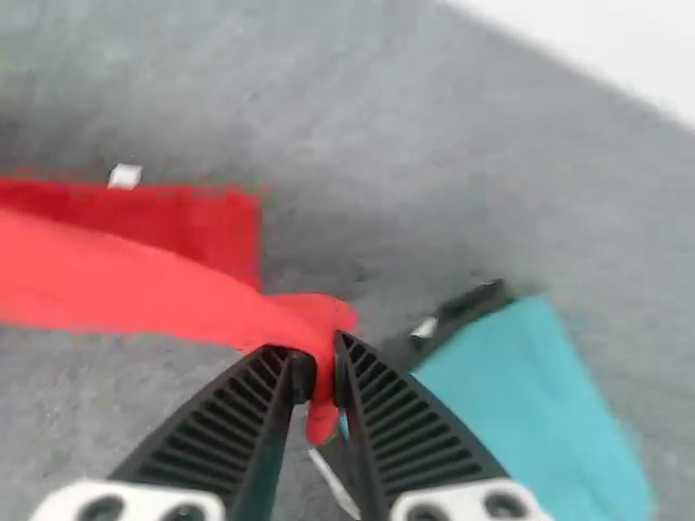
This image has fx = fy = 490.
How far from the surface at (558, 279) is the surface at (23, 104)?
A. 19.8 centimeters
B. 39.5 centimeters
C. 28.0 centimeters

B

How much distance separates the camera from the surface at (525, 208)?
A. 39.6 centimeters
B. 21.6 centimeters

A

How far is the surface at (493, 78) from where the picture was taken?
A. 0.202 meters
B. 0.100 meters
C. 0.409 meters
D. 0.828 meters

C

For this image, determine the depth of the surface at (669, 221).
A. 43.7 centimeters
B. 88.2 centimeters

A

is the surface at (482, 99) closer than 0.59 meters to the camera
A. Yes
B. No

A

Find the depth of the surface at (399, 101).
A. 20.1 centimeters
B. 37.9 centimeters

B

